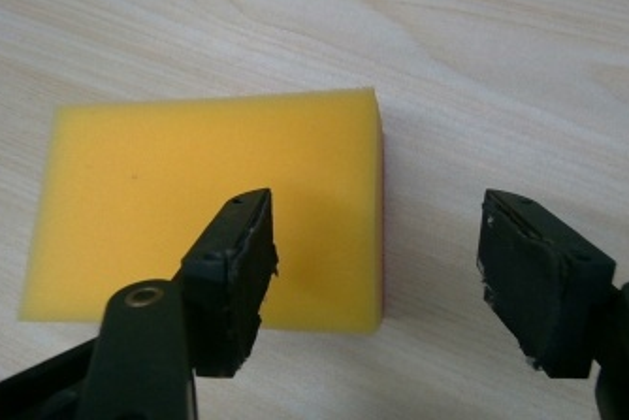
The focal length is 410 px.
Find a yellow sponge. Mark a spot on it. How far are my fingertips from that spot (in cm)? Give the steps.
Where the fingertips would meet: at (374, 217), depth ≈ 11.2 cm
Yellow sponge: at (153, 161), depth ≈ 12.6 cm
Forward = object depth - fingertip depth = 12.6 - 11.2 = 1.4 cm
Right of the fingertips ≈ -6.7 cm
Down from the fingertips ≈ -1.7 cm
Straight-line distance = sqrt(forward^2 + right^2 + down^2) = sqrt(1.4^2 + (-6.7)^2 + (-1.7)^2) = 7.1 cm
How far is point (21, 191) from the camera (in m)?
0.169
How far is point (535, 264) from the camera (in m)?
0.076
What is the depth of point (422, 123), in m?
0.149
